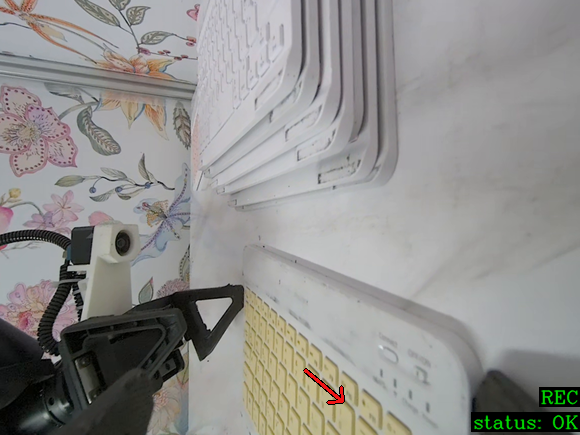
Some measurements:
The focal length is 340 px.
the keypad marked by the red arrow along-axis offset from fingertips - 3.5 cm
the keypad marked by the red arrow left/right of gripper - right
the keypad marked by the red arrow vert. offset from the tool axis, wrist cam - 5.4 cm down
